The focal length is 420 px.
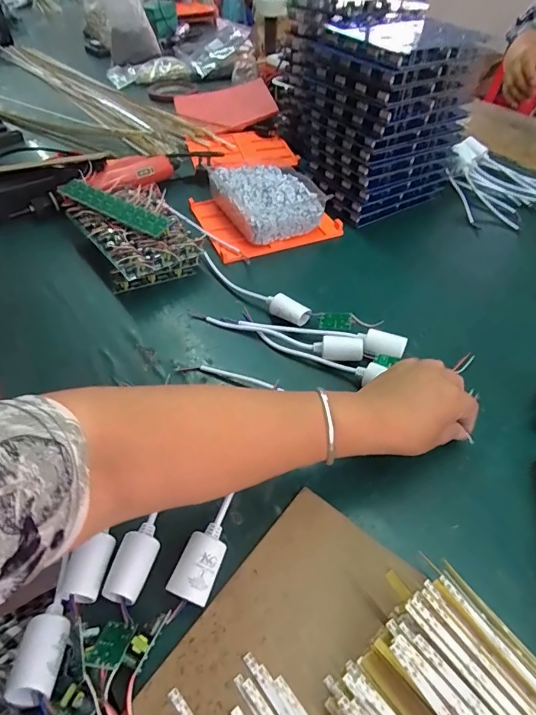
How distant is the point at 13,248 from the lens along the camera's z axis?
616mm

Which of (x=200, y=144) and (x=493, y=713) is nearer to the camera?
(x=493, y=713)

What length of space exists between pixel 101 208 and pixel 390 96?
1.311ft

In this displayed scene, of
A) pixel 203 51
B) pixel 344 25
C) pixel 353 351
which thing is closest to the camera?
pixel 353 351

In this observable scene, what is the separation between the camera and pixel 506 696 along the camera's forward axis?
23.8 centimetres

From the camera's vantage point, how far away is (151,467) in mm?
257

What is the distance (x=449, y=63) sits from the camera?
0.550m

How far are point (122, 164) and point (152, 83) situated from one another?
57.1cm

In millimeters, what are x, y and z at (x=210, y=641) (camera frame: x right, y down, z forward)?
(-40, 196, 289)

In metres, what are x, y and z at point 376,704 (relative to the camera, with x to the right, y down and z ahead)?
(0.063, 0.202, 0.243)

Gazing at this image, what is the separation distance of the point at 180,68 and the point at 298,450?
1184mm

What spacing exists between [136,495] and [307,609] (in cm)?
15.2

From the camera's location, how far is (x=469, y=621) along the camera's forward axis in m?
0.264

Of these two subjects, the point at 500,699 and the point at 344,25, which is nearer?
the point at 500,699

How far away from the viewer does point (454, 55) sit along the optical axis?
21.56 inches

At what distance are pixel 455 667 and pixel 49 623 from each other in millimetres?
258

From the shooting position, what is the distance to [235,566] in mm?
321

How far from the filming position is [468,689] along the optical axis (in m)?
0.243

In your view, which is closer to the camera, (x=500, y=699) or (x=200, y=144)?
(x=500, y=699)

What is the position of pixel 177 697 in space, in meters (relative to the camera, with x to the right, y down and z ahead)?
(-0.058, 0.217, 0.267)

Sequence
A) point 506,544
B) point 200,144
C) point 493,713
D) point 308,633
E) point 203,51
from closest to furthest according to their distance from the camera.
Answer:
point 493,713, point 308,633, point 506,544, point 200,144, point 203,51

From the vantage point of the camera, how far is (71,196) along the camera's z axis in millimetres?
587

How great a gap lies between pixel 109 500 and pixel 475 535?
287 mm
